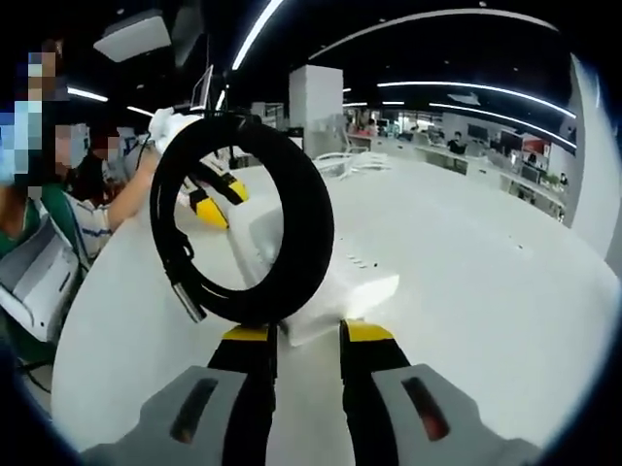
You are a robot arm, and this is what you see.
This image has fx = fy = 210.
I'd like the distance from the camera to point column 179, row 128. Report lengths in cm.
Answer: 22.0
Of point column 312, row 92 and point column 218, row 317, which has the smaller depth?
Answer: point column 218, row 317
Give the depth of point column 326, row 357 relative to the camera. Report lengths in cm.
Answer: 11.6
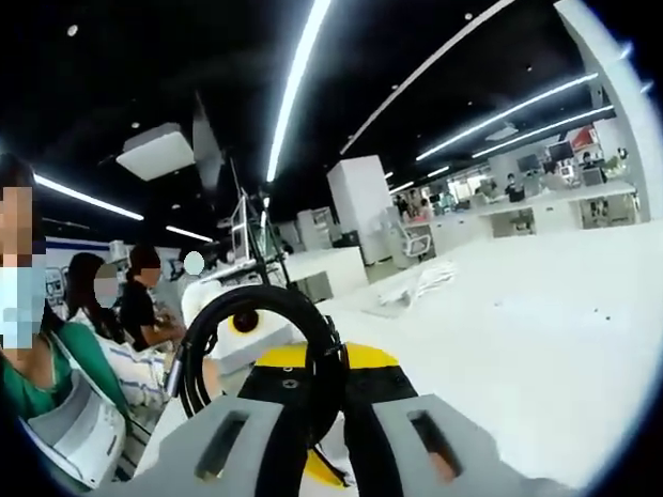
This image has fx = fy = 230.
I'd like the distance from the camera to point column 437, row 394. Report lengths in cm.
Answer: 18.7
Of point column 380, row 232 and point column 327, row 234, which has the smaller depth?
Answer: point column 380, row 232
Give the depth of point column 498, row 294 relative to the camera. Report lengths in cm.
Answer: 34.4
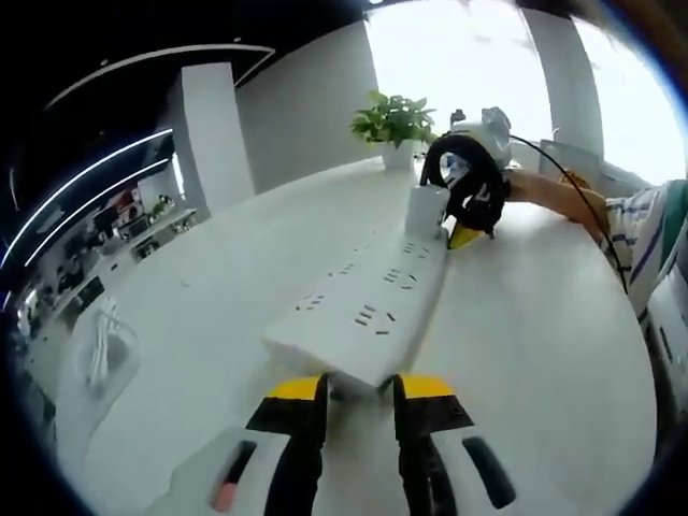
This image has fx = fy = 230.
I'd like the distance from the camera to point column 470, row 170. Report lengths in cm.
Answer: 26.2
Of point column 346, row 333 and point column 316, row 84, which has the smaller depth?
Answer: point column 346, row 333
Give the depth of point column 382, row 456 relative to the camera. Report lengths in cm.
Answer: 8.8
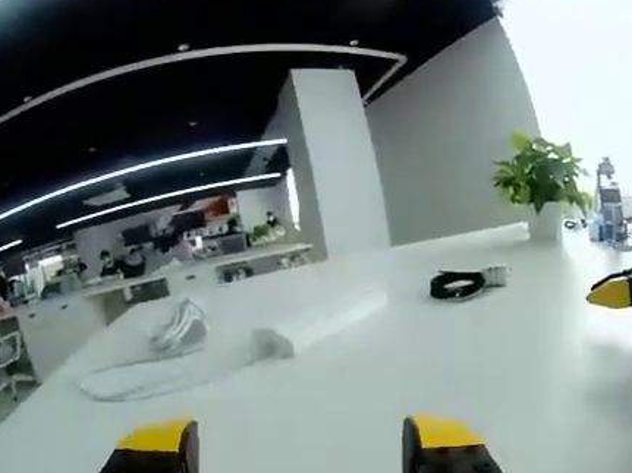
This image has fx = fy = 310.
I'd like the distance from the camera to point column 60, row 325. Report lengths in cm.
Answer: 180.6
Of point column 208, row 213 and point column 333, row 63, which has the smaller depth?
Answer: point column 333, row 63
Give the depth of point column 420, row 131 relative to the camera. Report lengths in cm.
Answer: 306.4
